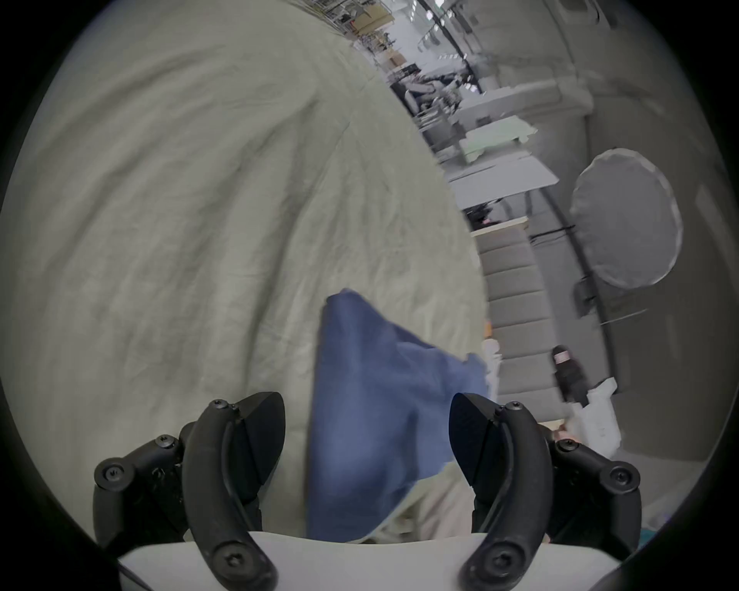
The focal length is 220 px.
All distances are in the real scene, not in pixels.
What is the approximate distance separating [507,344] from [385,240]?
1006 millimetres

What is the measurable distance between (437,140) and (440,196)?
5212mm

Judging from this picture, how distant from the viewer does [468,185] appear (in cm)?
286.8

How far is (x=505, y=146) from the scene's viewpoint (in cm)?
284.6

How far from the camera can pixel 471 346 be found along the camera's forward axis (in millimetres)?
516

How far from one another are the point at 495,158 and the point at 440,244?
3.866 m

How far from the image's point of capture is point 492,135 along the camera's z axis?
112.16 inches

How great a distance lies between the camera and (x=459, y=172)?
125.80 inches

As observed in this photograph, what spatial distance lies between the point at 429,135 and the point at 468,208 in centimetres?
308.6

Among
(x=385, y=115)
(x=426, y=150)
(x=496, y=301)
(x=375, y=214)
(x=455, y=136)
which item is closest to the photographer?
(x=375, y=214)

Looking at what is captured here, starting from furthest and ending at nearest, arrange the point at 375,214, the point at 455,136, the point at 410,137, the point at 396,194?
the point at 455,136 → the point at 410,137 → the point at 396,194 → the point at 375,214

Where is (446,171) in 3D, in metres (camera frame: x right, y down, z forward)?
(1.394, -2.289, 3.444)

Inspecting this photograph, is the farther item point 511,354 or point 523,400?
point 511,354

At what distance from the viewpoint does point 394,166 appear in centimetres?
28.8

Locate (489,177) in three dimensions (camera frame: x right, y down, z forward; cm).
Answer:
(179.7, -179.7, 268.7)

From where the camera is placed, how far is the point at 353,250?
0.537 feet

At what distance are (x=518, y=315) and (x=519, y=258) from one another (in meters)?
0.346

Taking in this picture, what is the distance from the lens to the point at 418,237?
29.7 centimetres

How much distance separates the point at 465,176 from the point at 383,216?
3735 mm

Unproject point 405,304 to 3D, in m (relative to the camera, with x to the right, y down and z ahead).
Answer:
(0.036, 0.008, 0.221)

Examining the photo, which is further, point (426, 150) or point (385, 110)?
point (426, 150)

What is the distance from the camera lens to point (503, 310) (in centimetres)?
99.9
